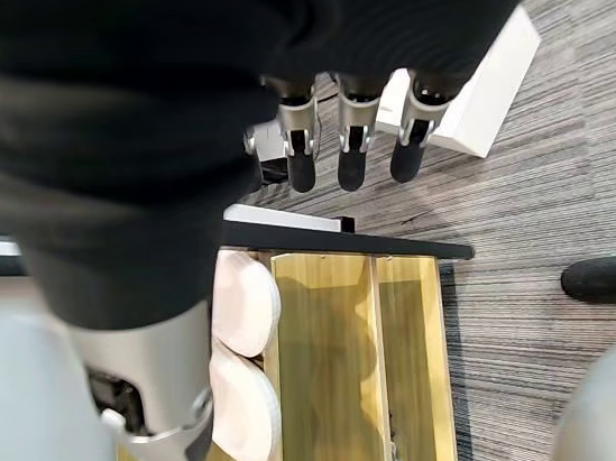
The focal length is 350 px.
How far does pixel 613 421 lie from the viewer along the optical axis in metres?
0.117

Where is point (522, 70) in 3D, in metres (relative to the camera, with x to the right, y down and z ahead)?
(0.333, -0.247, 0.575)

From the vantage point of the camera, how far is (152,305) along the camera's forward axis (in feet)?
0.160

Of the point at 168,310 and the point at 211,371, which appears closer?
the point at 168,310

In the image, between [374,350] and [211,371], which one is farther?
[374,350]

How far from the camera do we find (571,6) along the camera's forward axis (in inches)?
21.80

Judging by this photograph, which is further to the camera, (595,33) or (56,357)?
(595,33)

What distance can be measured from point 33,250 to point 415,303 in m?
0.591

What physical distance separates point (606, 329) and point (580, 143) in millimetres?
266

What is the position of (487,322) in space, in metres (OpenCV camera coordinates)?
(0.303, 0.156, 0.590)

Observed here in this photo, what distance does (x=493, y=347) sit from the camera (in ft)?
1.901

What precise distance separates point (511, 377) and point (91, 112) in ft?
2.205

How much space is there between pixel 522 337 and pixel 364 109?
22.01 inches

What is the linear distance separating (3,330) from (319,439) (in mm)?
415

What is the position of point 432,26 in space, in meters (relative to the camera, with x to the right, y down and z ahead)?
(0.019, -0.032, 0.058)

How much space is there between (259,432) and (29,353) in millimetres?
287

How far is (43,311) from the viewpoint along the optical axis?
0.375 metres

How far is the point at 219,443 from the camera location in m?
0.298

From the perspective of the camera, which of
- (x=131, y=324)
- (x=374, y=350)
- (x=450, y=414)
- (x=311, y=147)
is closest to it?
(x=131, y=324)

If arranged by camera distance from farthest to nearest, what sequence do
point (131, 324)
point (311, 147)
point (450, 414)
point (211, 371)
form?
point (450, 414) → point (211, 371) → point (311, 147) → point (131, 324)

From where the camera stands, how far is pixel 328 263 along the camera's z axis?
497mm

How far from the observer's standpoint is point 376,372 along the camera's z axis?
424mm

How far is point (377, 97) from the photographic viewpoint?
13.8 cm
